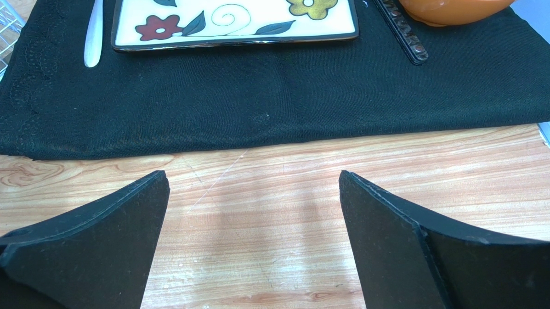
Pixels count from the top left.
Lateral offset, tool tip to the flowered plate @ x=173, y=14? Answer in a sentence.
With respect to the gripper tips, the lateral displacement of the flowered plate is 7.5cm left.
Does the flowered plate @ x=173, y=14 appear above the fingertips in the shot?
Yes.
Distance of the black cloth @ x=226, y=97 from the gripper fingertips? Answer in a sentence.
Distance from the claw tips to the black cloth is estimated at 10.5cm.
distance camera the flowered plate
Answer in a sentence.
The distance between the camera and the flowered plate comes out to 27.3cm.
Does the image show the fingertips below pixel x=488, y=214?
No.
